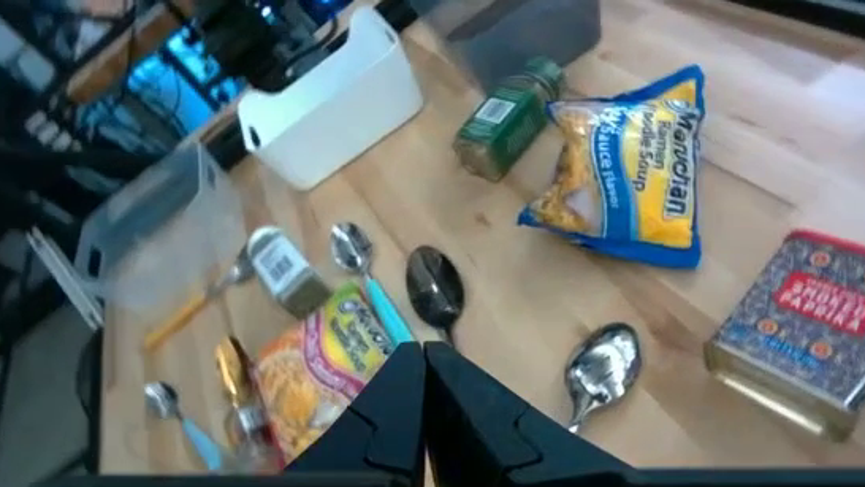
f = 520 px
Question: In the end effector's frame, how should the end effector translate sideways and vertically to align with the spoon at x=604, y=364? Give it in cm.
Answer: right by 12.6, down by 10.3

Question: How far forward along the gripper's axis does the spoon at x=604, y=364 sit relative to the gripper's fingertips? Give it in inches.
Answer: 7.2

